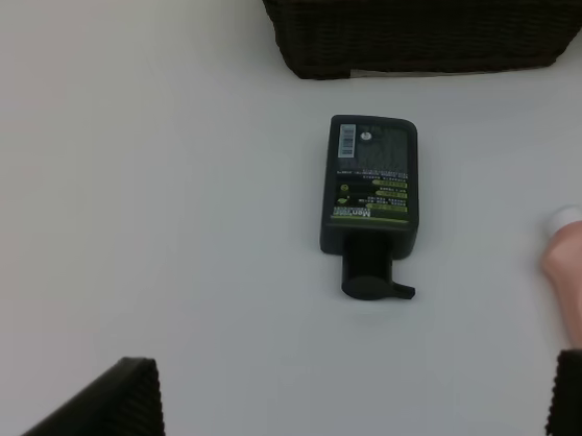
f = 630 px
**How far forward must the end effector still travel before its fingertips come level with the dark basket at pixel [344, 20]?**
Around 0.39 m forward.

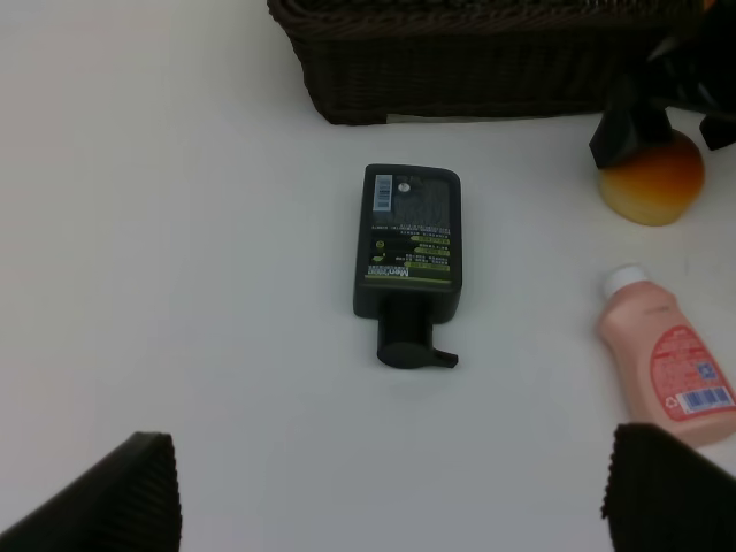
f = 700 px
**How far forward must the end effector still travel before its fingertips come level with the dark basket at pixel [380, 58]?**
Around 0.39 m forward.

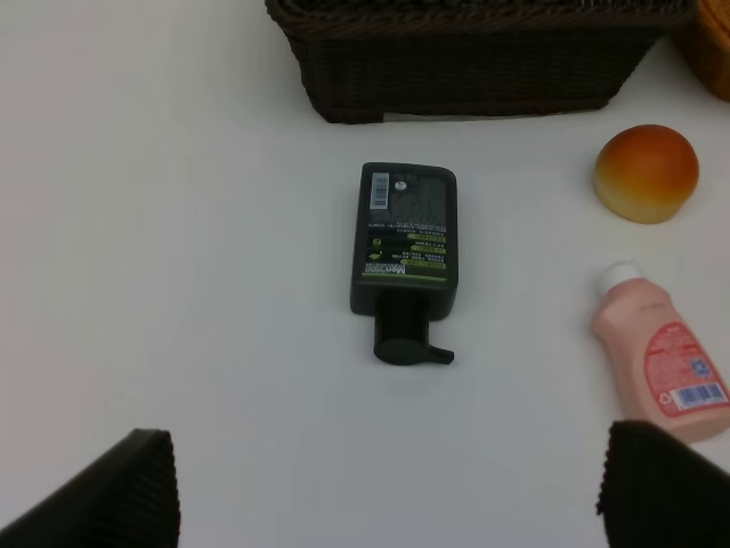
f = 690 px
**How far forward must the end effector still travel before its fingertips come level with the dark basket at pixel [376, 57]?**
Around 0.39 m forward.

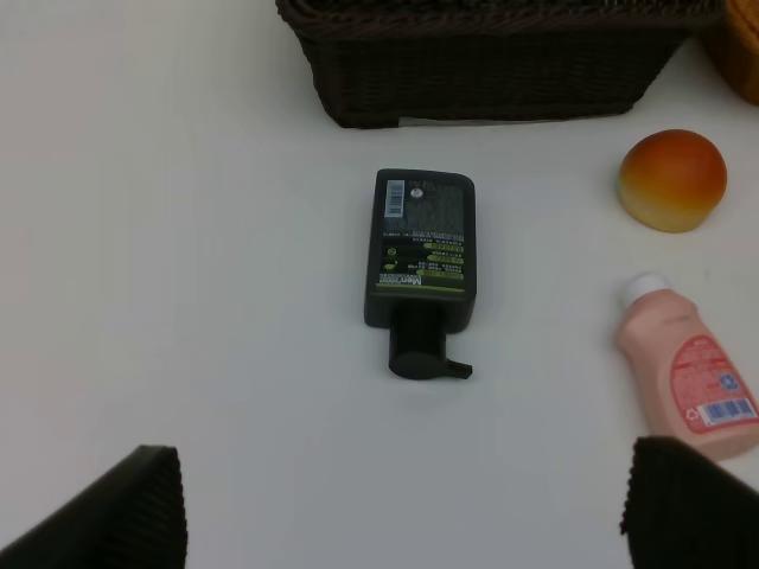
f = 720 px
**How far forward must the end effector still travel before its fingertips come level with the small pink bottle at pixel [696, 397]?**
Around 0.22 m forward.

